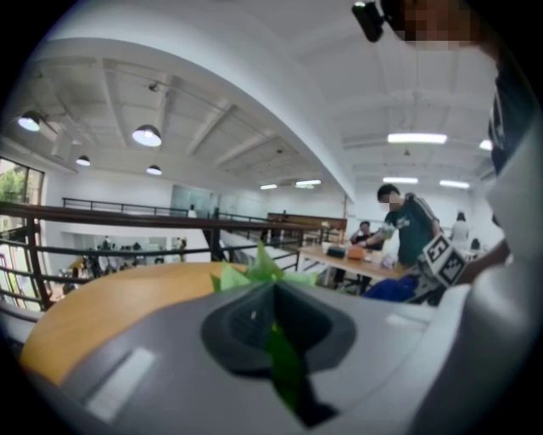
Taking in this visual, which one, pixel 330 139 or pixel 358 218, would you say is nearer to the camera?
pixel 330 139

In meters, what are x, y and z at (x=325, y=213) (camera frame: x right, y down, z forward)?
(2.308, -0.181, 5.392)

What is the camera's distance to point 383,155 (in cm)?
296.0

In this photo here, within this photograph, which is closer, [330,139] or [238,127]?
[330,139]

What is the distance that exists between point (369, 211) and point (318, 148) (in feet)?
13.881

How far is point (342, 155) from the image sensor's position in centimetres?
310.1

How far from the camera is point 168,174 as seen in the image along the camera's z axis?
433.0 centimetres

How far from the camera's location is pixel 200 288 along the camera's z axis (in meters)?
0.450

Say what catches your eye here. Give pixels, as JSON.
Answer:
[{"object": "green leaf", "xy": [284, 366]}]

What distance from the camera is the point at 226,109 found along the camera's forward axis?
2504 mm

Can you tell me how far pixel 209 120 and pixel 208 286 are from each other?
4253 mm

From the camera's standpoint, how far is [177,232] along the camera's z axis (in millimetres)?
4728

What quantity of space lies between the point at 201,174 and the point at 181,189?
3.780 ft

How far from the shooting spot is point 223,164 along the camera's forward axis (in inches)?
221.98

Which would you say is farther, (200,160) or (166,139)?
(200,160)

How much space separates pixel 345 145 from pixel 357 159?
0.949 meters

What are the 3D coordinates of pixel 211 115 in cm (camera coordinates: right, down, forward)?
(-168.8, -281.0, 277.7)

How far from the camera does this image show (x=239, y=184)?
6936 mm
